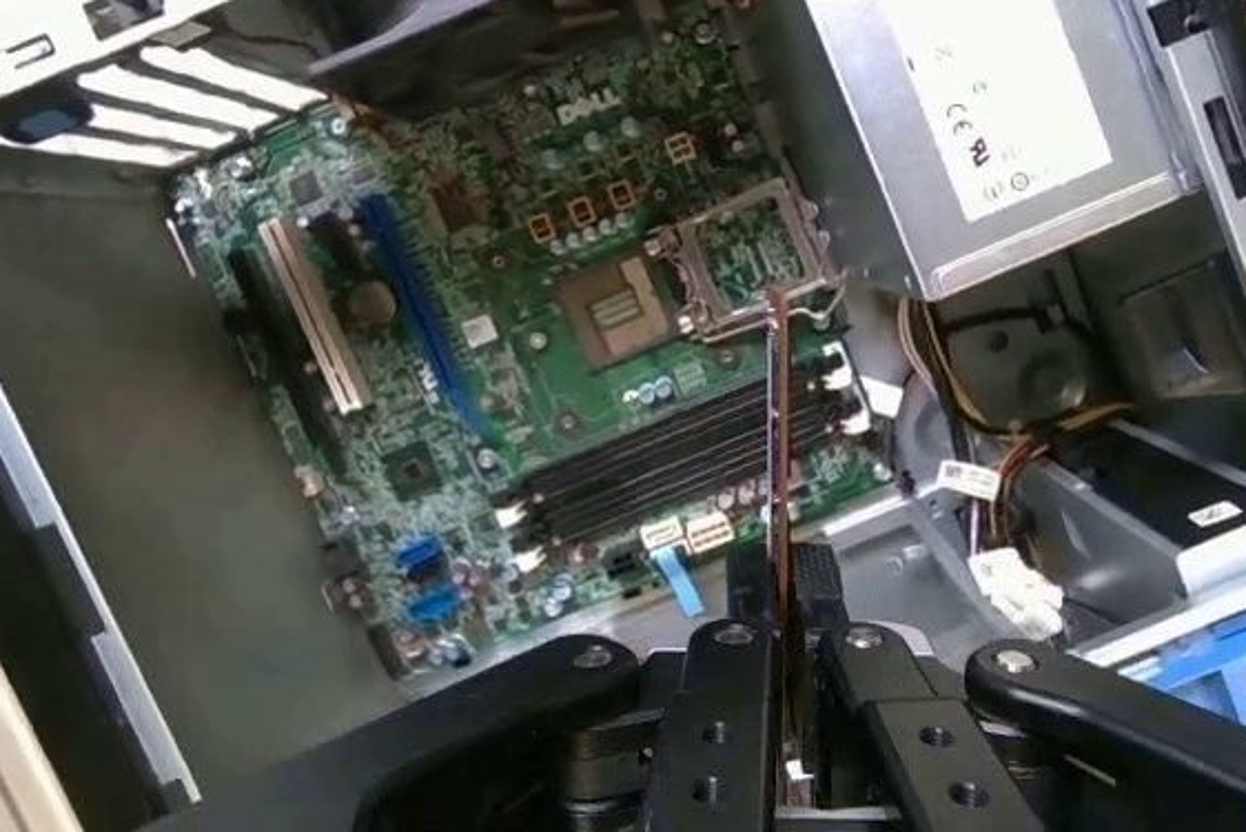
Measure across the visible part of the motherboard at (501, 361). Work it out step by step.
Real span ≈ 24.6 cm
Endpoints: (286, 449), (814, 235)
Apparent span = √((814 − 286)² + (449 − 235)²) = 570 px
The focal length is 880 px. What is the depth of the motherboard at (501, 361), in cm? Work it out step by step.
Distance from the camera = focal length × real span ÷ apparent span = 880 × 24.6 ÷ 570 = 38.0 cm
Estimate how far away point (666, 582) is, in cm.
37.6
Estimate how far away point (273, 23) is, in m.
0.244
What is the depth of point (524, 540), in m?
0.367
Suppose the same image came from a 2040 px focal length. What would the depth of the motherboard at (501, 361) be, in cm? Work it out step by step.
Distance from the camera = focal length × real span ÷ apparent span = 2040 × 24.6 ÷ 570 = 88.0 cm
